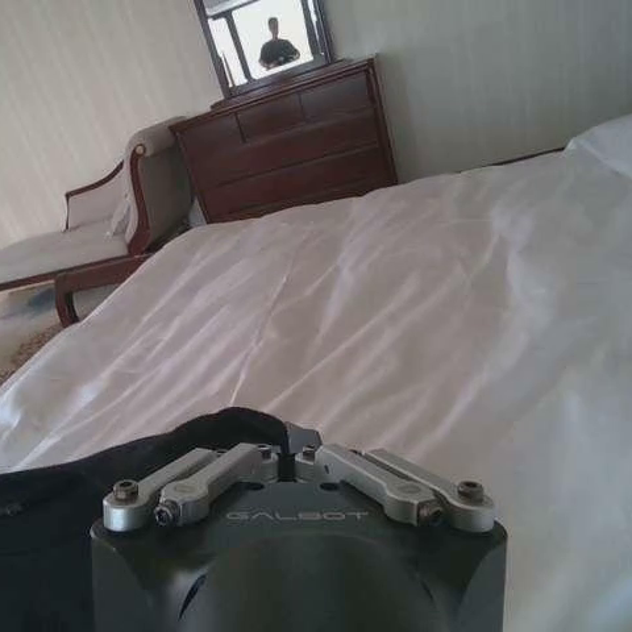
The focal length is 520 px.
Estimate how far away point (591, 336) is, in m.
0.57
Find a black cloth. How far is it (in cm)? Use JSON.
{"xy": [277, 53], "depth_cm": 298.8}
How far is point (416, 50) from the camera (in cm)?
285.2
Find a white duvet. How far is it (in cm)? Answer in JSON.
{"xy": [478, 323], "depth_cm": 67.1}
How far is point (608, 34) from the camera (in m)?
2.61
